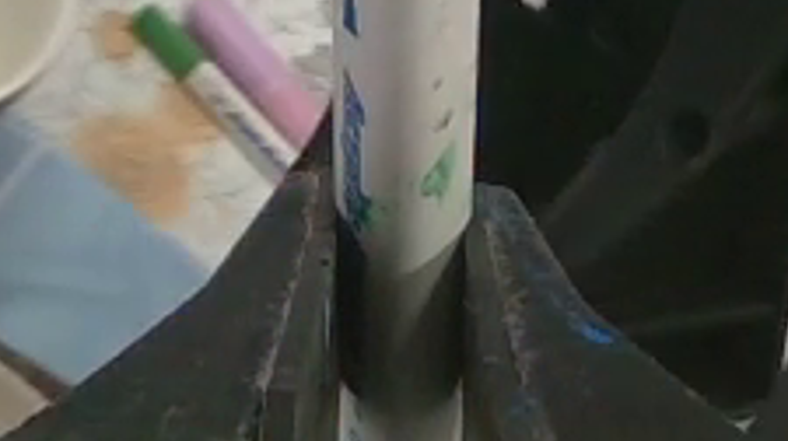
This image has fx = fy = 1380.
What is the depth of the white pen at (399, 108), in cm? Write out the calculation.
Actual size ≈ 1.2 cm
Edge pixels: (334, 108), (474, 108)
Size in the image = 474 − 334 = 140 px
Depth = focal length × actual size / size in the image = 1380 × 1.2 / 140 = 11.8 cm
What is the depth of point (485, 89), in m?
0.289
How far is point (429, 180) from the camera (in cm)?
12.2
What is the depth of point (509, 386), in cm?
8.9
